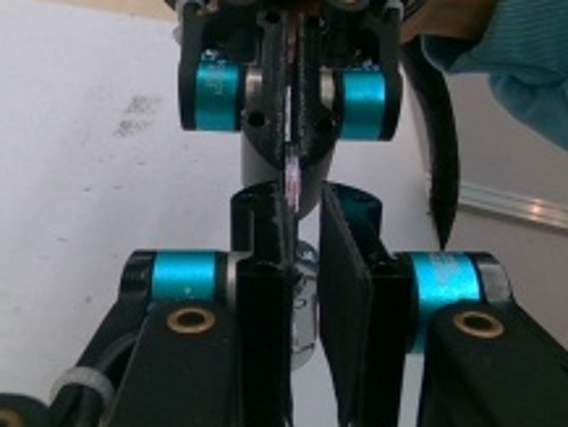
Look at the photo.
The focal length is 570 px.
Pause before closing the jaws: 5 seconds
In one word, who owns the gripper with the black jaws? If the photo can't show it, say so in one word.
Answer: Unknown
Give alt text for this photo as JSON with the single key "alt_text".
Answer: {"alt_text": "Two black grippers with shiny blue cylindrical parts facing each other above a pale surface"}
For my depth test, please say which of the spot at [524, 192] and the thin glinting strip at [294, 168] is the farther object. Reply in plain English.
Answer: The spot at [524, 192], by depth.
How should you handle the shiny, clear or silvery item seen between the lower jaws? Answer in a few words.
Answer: Gently, with a light grip.
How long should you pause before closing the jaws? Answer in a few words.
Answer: 5 seconds
